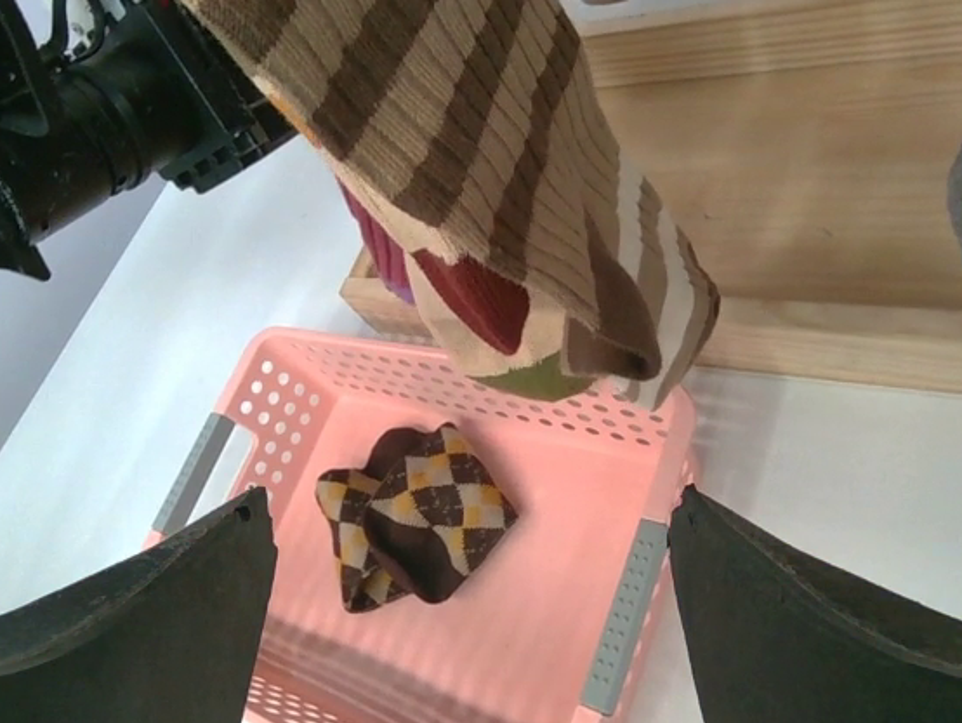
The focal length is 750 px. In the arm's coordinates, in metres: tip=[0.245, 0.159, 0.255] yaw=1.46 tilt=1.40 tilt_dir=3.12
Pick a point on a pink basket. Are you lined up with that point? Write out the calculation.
Pink basket: pixel (455, 699)
Spot straight below the gripper: (719, 678)
Gap right in the image: about -0.139 m
Gap up in the image: about -0.001 m
Image right, in the arm's axes = (cos(yaw), sin(yaw)) = (cos(1.46), sin(1.46)) = (0.111, 0.994)
Image up, in the arm's axes = (-sin(yaw), cos(yaw)) = (-0.994, 0.111)
Move = gap right * image right + gap up * image up = -0.139 * (0.111, 0.994) + (-0.001) * (-0.994, 0.111) = (-0.014, -0.138) m
Goal = tip + move = (0.245, 0.159) + (-0.014, -0.138) = (0.231, 0.021) m
Distance to move = sqrt((-0.014)^2 + (-0.138)^2) = 0.139 m
Lined up (within 0.02 m)? 0.139 >= 0.02, so no
